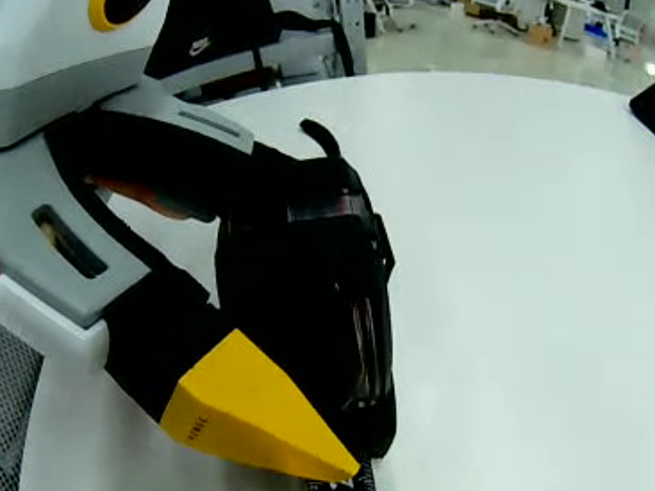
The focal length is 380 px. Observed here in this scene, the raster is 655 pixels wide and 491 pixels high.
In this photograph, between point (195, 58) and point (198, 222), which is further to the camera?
point (195, 58)

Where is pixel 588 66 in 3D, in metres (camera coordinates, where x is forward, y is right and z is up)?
(2.779, 2.446, 1.928)

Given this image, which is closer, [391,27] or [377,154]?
[377,154]

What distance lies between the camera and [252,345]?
82 millimetres

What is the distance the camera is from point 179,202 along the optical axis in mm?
149

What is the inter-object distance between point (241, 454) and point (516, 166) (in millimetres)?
259

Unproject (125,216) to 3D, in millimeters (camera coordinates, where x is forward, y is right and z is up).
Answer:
(271, -159, 29)

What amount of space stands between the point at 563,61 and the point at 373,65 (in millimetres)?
1899

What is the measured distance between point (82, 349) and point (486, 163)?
0.264 metres

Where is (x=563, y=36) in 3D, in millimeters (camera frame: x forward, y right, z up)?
(3143, 2477, 2497)

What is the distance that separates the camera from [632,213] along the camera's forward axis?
211 mm

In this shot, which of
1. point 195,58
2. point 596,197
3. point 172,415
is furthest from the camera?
point 195,58

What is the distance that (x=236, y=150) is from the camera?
0.144m

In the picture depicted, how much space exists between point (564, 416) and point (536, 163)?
0.654 ft

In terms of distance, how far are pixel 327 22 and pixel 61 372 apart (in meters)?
0.908

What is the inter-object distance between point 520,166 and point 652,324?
0.481ft

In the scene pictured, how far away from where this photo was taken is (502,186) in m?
0.233

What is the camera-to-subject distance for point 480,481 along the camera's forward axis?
0.110 meters

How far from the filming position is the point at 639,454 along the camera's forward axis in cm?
10.1

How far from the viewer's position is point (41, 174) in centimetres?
8.2

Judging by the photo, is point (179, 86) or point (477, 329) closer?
point (477, 329)

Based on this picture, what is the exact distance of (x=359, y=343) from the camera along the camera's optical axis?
0.304 ft

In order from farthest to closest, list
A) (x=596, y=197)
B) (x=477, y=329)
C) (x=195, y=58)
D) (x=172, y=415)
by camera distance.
(x=195, y=58) > (x=596, y=197) > (x=477, y=329) > (x=172, y=415)
